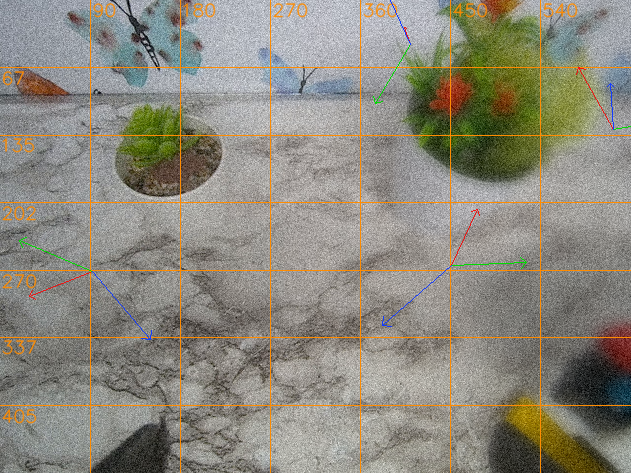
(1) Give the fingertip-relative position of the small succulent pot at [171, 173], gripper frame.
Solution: Left: 5.0in, up: 0.6in and forward: 8.5in.
